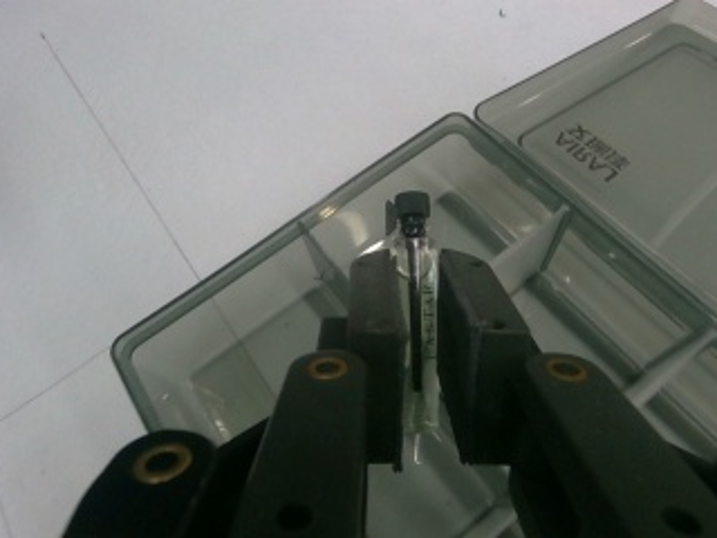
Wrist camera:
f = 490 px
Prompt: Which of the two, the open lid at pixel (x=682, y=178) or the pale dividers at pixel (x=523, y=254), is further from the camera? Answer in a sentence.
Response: Comparing the pale dividers at pixel (x=523, y=254) and the open lid at pixel (x=682, y=178), the more distant object is the open lid.

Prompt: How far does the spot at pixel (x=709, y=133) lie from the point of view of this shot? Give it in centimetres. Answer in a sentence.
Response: The estimated depth of the spot at pixel (x=709, y=133) from the camera is 18.9 centimetres.

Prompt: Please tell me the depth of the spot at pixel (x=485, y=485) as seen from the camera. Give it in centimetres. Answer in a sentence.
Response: In this image, the depth of the spot at pixel (x=485, y=485) is roughly 14.5 centimetres.

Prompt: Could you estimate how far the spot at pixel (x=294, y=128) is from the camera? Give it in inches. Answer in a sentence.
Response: Looking through the camera, the spot at pixel (x=294, y=128) is about 8.6 inches away.

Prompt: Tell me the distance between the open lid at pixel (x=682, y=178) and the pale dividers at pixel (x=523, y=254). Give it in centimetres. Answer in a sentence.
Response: The open lid at pixel (x=682, y=178) and the pale dividers at pixel (x=523, y=254) sit about 9.1 centimetres from each other.

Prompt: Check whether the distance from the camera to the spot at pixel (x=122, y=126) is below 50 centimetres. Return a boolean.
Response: True

